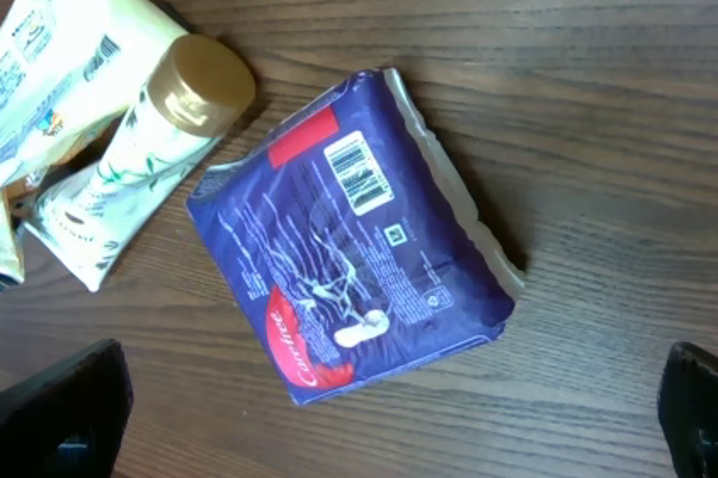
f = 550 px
<question>With y growing downward, would a filter keeping objects whose y is smaller than the y of the purple pack keep the packet seen at [58, 75]?</question>
<answer>Yes</answer>
<question>Would you agree or disagree with calling it a mistake to say the packet seen at [58, 75] is right of the gripper from the camera's view?</question>
<answer>Agree</answer>
<question>Is the packet seen at [58, 75] neither left of the centre nor in the exact middle of the photo?</question>
<answer>No</answer>
